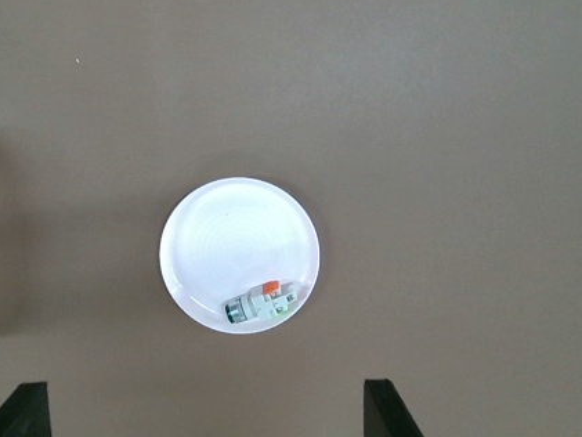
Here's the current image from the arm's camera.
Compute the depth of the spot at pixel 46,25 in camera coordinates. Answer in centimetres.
57.8 cm
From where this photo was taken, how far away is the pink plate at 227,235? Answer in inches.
24.6 in
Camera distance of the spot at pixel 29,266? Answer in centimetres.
62.7 cm
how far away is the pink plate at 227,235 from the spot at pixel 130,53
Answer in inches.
9.3 in
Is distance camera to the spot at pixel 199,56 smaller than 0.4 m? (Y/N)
N
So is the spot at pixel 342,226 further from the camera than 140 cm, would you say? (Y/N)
N
